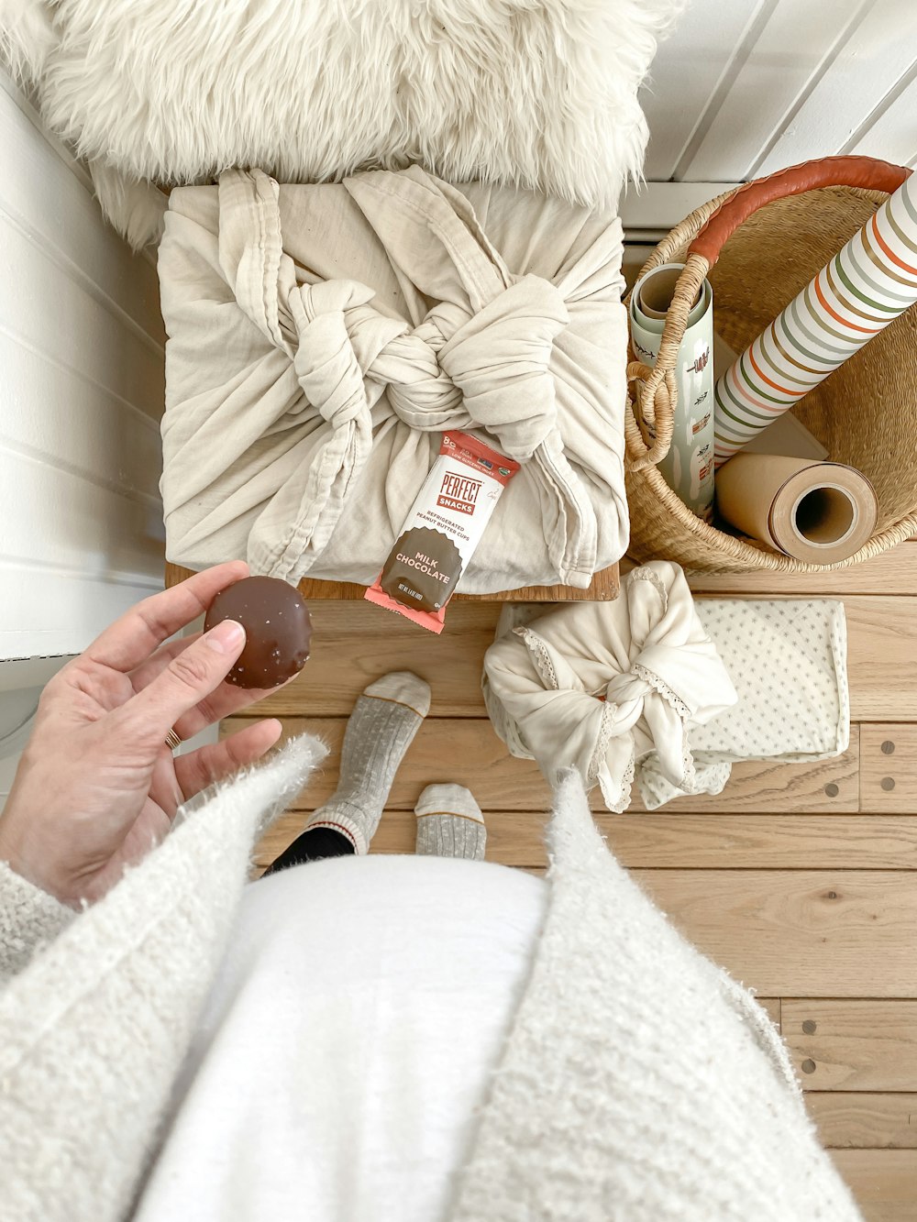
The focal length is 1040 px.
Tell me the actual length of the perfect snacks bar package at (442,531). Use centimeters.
12.6
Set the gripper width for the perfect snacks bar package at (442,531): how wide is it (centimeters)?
4.8
